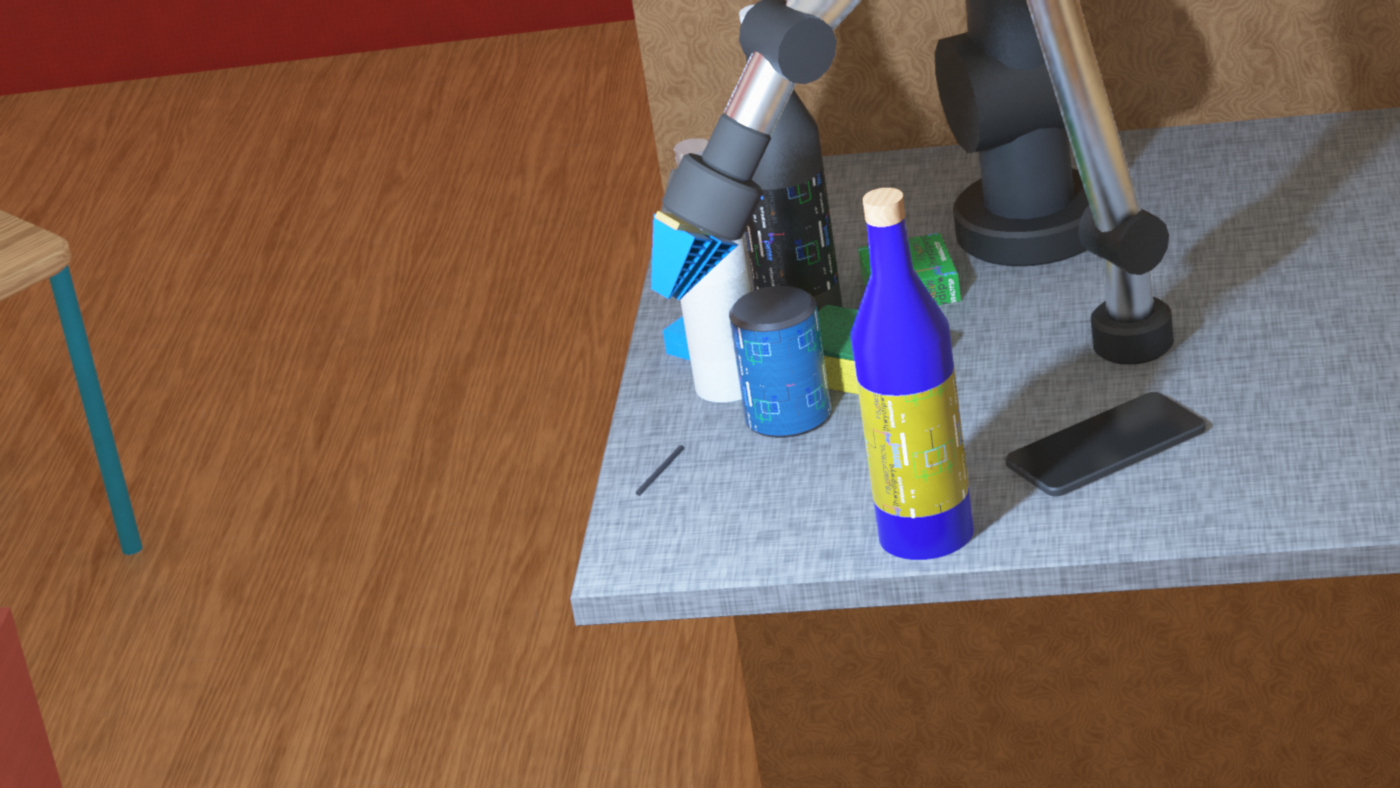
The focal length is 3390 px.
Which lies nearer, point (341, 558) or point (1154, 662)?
point (1154, 662)

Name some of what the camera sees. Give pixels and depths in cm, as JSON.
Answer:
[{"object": "can", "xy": [780, 361], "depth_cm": 281.6}]

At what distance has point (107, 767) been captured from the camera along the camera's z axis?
4115 mm

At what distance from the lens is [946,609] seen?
140.58 inches

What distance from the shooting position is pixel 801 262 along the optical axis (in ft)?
9.724

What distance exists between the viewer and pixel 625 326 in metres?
4.907

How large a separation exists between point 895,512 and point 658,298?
528 mm

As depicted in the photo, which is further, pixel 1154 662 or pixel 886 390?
pixel 1154 662

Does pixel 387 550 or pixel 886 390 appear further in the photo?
pixel 387 550

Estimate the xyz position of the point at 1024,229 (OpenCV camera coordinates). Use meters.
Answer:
(0.291, -0.148, 3.047)

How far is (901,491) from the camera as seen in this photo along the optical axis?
2.635m

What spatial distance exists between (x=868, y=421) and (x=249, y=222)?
2908 mm

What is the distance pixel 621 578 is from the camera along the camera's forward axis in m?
2.703

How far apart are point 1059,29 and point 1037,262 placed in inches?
14.98

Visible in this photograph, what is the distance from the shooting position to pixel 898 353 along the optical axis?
2.572 metres

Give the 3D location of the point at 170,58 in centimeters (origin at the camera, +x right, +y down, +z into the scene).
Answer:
(-92.6, -58.7, 593.8)

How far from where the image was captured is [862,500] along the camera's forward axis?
2.753 meters

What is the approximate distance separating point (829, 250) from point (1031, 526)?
0.404 meters
